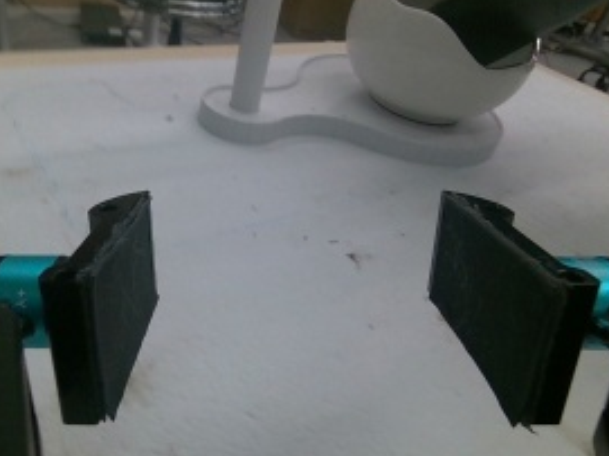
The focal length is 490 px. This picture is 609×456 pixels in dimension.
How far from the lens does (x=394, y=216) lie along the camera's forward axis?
0.945ft

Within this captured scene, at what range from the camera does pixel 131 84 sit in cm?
34.1

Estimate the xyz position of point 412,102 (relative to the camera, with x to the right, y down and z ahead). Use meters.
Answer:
(0.074, -0.088, 0.351)

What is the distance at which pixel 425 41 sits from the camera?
315mm

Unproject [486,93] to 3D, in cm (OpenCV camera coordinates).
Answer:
(12.0, -9.0, 33.8)

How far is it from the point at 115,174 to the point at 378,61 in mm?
194

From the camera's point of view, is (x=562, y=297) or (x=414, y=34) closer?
(x=562, y=297)

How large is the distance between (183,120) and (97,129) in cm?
5.7

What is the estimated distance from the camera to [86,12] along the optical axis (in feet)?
6.835

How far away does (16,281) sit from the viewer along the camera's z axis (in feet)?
0.247

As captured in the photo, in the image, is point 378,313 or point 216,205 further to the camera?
point 216,205

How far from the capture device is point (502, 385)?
0.297 ft

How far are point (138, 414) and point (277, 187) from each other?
0.512 feet

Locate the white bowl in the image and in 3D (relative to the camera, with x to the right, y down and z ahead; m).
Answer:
(437,64), at (0.084, -0.105, 0.321)

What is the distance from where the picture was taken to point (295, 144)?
12.85 inches

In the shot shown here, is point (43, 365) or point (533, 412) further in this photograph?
point (43, 365)

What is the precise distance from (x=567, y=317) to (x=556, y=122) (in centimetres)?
47.3

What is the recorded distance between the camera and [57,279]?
0.070 metres
